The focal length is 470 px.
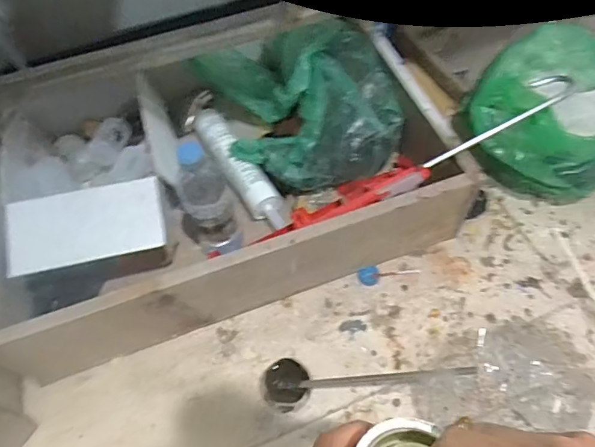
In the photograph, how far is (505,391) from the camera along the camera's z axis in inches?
24.04

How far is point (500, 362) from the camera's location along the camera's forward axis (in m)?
0.630

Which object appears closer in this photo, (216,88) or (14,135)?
(14,135)

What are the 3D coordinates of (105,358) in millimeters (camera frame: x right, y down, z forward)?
(-259, 181, 637)

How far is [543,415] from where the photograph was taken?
59.0cm

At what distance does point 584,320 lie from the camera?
2.149ft

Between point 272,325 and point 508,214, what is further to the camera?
point 508,214

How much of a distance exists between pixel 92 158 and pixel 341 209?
41.8 cm

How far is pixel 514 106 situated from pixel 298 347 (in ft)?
1.570

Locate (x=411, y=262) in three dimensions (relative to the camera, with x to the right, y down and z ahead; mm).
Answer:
(171, 59, 711)

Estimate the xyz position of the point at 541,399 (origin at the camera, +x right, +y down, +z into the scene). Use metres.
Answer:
(0.313, 0.225, 0.606)

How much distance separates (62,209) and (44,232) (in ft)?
0.115

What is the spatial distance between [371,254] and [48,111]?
556mm

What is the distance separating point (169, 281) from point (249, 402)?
0.194 metres

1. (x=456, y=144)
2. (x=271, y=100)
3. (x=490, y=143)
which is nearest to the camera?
(x=456, y=144)

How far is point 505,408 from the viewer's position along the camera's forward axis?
599 mm

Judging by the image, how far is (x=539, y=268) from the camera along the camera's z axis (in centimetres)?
69.9

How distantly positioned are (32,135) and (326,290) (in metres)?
0.520

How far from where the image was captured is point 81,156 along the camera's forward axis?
2.453ft

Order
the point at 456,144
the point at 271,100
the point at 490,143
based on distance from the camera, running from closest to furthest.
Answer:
the point at 456,144
the point at 490,143
the point at 271,100

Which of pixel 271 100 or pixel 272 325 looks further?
pixel 271 100

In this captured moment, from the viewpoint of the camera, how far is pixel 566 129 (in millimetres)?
675

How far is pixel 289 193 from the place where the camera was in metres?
0.734
